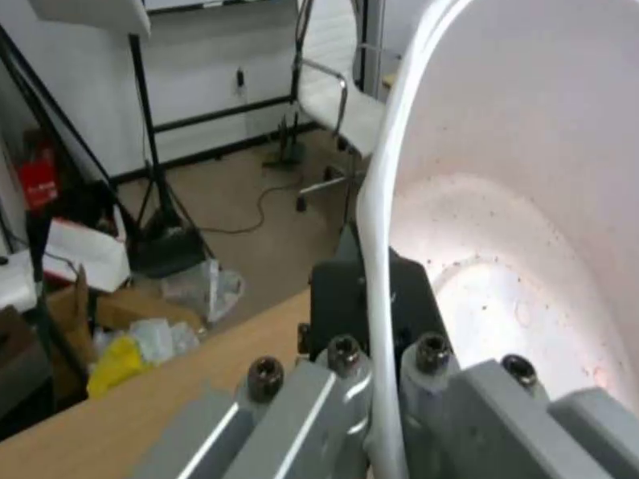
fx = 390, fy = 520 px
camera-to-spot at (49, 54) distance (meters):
2.1
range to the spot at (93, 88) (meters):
2.3
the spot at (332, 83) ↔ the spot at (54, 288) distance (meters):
1.4
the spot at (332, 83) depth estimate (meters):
2.1
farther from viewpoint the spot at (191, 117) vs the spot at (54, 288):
spot at (191, 117)
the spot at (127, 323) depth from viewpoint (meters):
1.6
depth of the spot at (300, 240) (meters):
2.2
